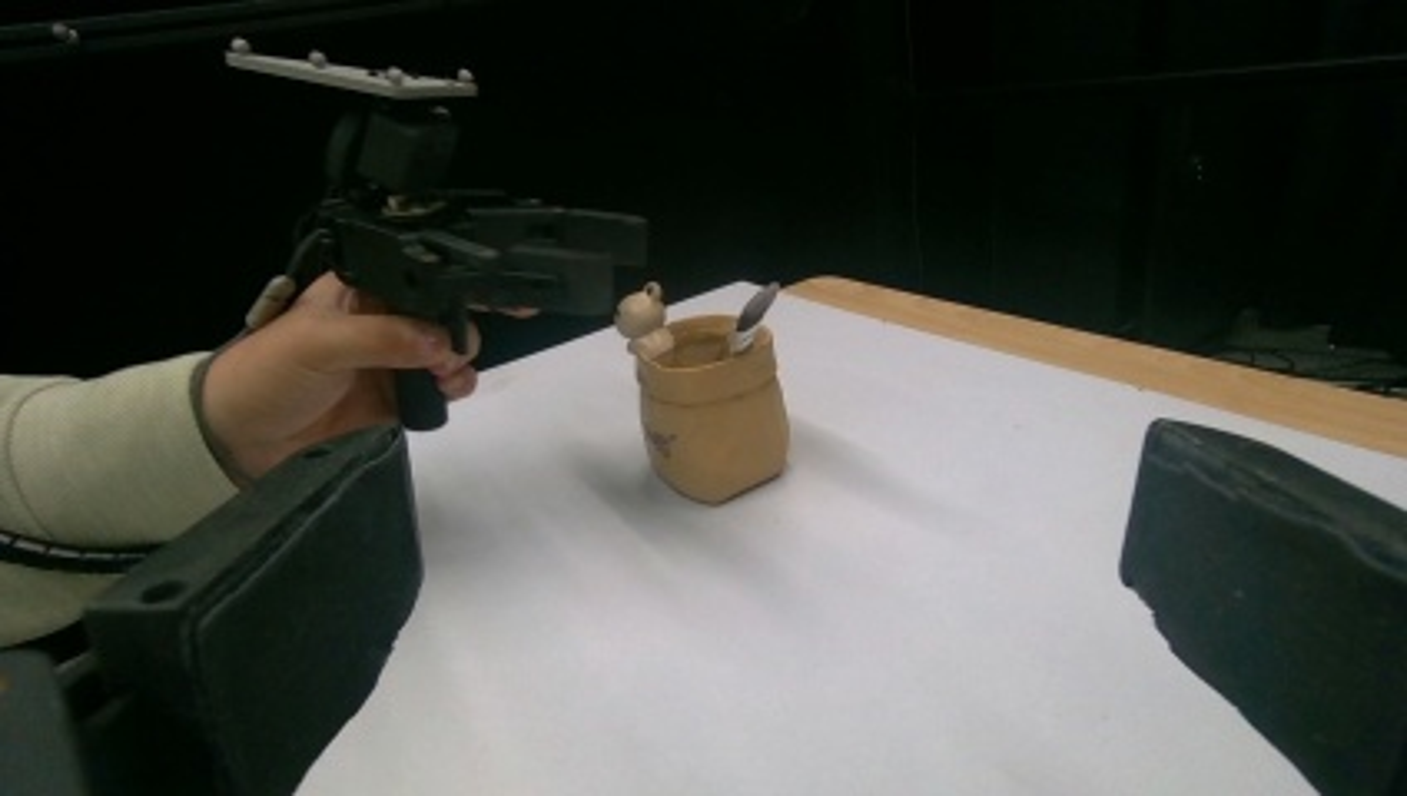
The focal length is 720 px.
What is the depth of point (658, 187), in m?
1.271
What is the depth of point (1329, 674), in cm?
6.0
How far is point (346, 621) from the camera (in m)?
0.074
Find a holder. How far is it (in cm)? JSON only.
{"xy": [715, 412], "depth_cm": 35.0}
